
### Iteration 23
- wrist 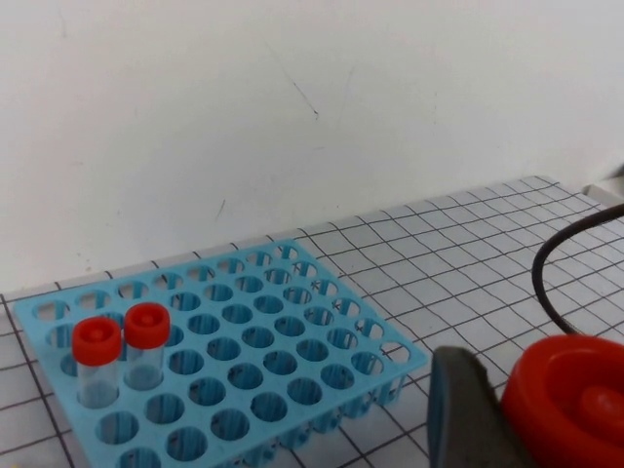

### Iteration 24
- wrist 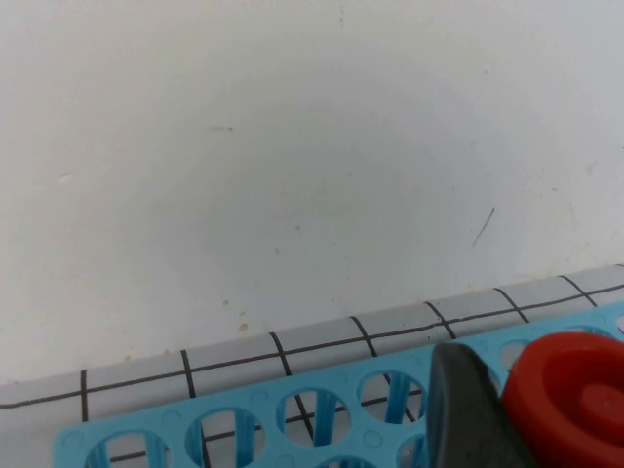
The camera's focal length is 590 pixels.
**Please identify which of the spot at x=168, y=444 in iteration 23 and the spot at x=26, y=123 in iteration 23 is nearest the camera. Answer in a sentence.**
Out of the spot at x=168, y=444 in iteration 23 and the spot at x=26, y=123 in iteration 23, closest to the camera is the spot at x=168, y=444 in iteration 23.

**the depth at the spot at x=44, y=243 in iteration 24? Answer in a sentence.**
The camera sees the spot at x=44, y=243 in iteration 24 at a depth of 0.271 m.

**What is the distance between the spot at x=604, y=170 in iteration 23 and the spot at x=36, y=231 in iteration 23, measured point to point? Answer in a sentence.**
Going straight from the spot at x=604, y=170 in iteration 23 to the spot at x=36, y=231 in iteration 23 covers 1.000 m.

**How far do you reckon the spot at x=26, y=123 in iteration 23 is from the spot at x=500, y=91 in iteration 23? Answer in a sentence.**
The straight-line distance between the spot at x=26, y=123 in iteration 23 and the spot at x=500, y=91 in iteration 23 is 0.601 m.

